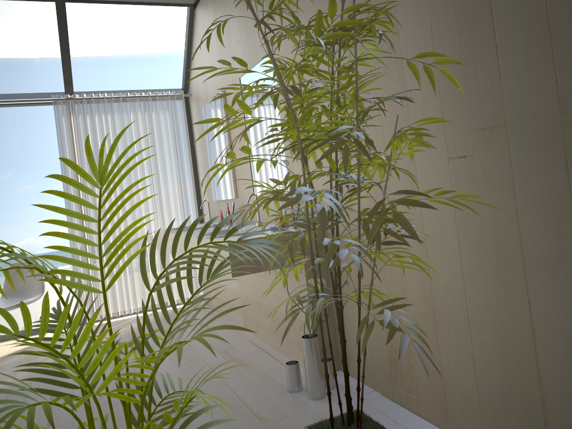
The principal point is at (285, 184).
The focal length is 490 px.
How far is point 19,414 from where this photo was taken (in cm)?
90

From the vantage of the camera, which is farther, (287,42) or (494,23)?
(287,42)

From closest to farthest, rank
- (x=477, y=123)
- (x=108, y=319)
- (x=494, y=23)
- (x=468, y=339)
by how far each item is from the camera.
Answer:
(x=108, y=319) → (x=494, y=23) → (x=477, y=123) → (x=468, y=339)

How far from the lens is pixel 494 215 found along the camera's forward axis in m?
1.57

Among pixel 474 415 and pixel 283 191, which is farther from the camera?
pixel 474 415

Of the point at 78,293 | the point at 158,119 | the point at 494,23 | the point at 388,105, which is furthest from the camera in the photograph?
the point at 158,119

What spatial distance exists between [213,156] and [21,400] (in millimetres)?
2321

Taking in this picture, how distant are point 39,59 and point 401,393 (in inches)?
574

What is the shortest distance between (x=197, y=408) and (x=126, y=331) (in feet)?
6.27

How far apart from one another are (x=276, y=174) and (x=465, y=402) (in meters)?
1.77

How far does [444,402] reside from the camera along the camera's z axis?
6.21 ft

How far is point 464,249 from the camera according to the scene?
1.71 metres

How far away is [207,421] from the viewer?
224 cm

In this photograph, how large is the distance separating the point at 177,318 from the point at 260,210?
7.52 ft

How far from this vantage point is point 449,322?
1.81 meters

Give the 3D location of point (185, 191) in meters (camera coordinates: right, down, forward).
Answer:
(-0.99, 0.06, 4.87)

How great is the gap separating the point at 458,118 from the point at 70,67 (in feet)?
12.5

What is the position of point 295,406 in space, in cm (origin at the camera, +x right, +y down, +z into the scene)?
(4, 102, 228)

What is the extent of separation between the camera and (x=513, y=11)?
4.67ft

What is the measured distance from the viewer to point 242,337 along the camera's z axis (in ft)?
11.5

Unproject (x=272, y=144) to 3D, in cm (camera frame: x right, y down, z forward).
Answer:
(-8, -26, 317)

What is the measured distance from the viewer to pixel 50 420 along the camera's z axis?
870 mm

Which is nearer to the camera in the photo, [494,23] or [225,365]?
[494,23]
